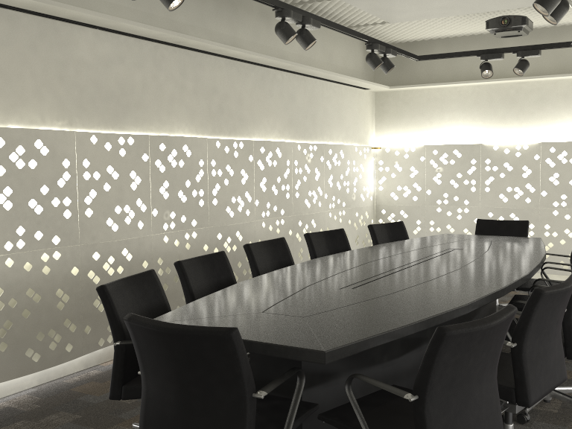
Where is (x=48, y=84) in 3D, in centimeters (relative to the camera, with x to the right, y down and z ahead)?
(-131, -72, 373)

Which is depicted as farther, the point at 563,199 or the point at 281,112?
the point at 563,199

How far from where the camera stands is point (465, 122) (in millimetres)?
6941

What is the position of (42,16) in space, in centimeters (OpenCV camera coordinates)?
(-132, -107, 366)

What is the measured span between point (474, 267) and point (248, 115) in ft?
8.32

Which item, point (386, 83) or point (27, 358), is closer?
point (27, 358)

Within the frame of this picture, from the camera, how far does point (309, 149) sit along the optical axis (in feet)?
20.1

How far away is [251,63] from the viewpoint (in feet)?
17.5

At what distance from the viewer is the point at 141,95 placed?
4.34m

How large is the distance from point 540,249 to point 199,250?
7.67 ft

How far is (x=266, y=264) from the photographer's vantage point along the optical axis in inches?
154

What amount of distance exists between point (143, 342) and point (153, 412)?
0.23 metres

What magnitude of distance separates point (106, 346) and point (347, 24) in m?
3.63

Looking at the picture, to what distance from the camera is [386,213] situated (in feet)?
24.0

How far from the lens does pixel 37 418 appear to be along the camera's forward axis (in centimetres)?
322

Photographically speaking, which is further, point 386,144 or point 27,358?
point 386,144

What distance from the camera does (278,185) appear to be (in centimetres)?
568

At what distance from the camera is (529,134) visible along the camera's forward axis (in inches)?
260

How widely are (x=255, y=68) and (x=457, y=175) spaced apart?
2.74m

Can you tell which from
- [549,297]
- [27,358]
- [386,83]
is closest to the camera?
[549,297]

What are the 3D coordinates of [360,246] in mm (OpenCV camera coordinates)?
(803, 342, 7115)

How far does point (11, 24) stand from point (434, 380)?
2893 millimetres

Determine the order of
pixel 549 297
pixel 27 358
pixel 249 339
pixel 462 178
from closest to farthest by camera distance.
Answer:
pixel 249 339 → pixel 549 297 → pixel 27 358 → pixel 462 178
